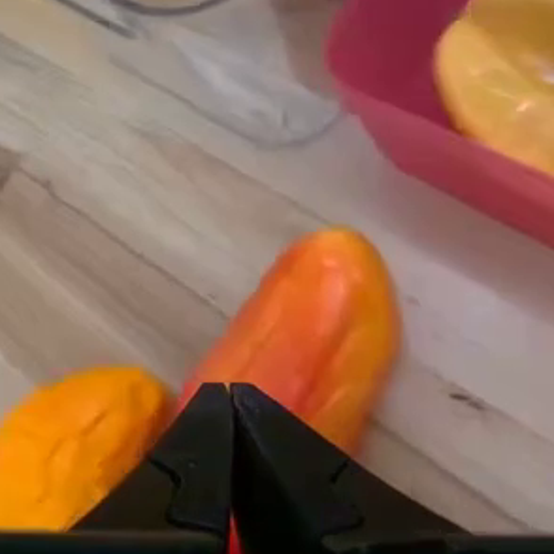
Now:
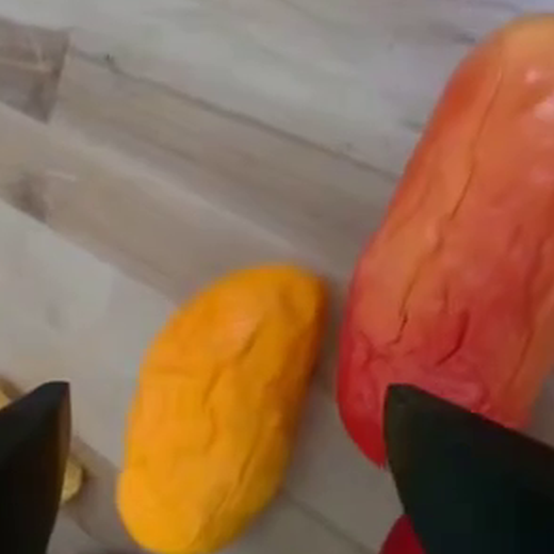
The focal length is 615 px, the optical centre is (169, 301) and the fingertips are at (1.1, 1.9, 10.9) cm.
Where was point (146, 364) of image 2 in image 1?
[1, 428]
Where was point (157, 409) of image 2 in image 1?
[4, 463]
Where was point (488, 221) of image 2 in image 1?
[284, 352]
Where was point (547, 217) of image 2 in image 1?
[321, 357]
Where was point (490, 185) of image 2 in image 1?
[288, 328]
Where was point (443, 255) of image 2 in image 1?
[251, 370]
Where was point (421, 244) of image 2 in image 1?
[238, 361]
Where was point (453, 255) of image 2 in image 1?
[257, 371]
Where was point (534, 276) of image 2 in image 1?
[308, 395]
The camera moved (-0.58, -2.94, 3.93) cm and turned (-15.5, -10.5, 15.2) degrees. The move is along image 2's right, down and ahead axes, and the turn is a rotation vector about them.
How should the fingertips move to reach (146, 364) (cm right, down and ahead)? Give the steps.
In image 1: (1, 428)
Lens distortion: small
Without the rotation = (1, 428) rotated by (15.5, 10.5, -15.2) degrees = (135, 283)
Disparity in y = 283 - 364 = -81 px
Pixels from centre = 283 - 301 = -18 px
Depth = (focal length × move down - pixels from centre × move ahead) / disparity = (615 × (-2.94) - (-18) × 3.93) / (-81) = (-1808.1 - (-70.74)) / (-81) = -1737.36 / (-81) = 21.4 cm
Right of the camera = (x - centre x) × depth / focal length = (146 - 169) × 21.4 / 615 = -0.8 cm
Down from the camera = (y - centre y) × depth / focal length = (364 - 301) × 21.4 / 615 = 2.2 cm
Offset = (right, down, depth) - fingertips = (-0.8, 2.2, 21.4) - (1.1, 1.9, 10.9) = (-1.9, 0.3, 10.5) cm
Between the fingers? no
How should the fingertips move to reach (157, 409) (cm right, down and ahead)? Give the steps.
In image 1: (4, 463)
Lens distortion: small
Without the rotation = (4, 463) rotated by (15.5, 10.5, -15.2) degrees = (147, 313)
Disparity in y = 313 - 409 = -96 px
Pixels from centre = 313 - 301 = 12 px
Depth = (focal length × move down - pixels from centre × move ahead) / disparity = (615 × (-2.94) - 12 × 3.93) / (-96) = (-1808.1 - 47.16) / (-96) = -1855.26 / (-96) = 19.3 cm
Right of the camera = (x - centre x) × depth / focal length = (157 - 169) × 19.3 / 615 = -0.4 cm
Down from the camera = (y - centre y) × depth / focal length = (409 - 301) × 19.3 / 615 = 3.4 cm
Offset = (right, down, depth) - fingertips = (-0.4, 3.4, 19.3) - (1.1, 1.9, 10.9) = (-1.5, 1.5, 8.4) cm
Between the fingers? no
